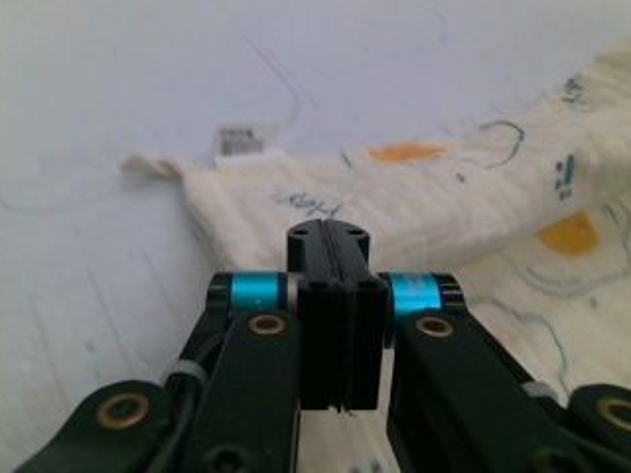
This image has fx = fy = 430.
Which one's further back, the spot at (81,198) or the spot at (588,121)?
the spot at (588,121)
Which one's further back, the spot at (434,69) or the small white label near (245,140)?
the spot at (434,69)
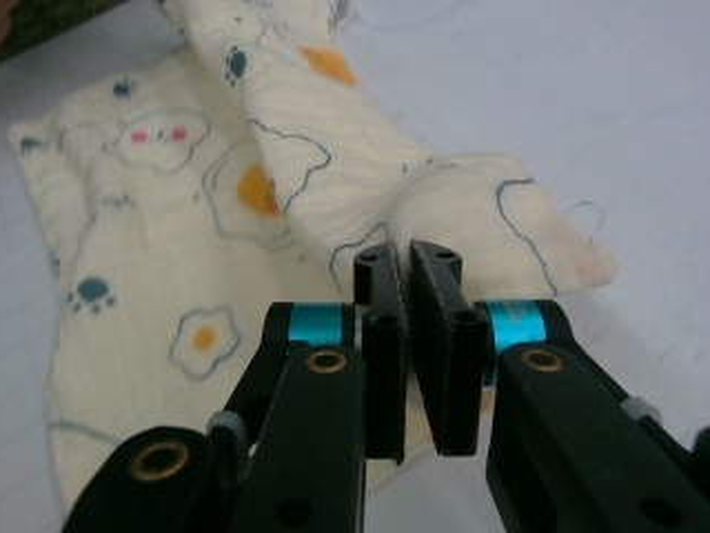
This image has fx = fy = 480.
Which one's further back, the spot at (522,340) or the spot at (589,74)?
the spot at (589,74)
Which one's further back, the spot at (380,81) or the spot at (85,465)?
the spot at (380,81)
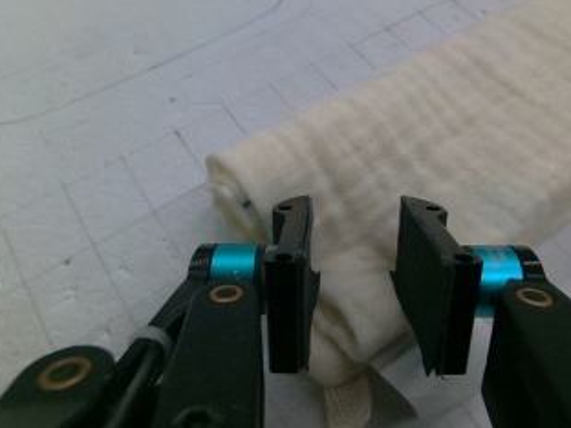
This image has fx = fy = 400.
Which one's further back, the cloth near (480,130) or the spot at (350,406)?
the cloth near (480,130)
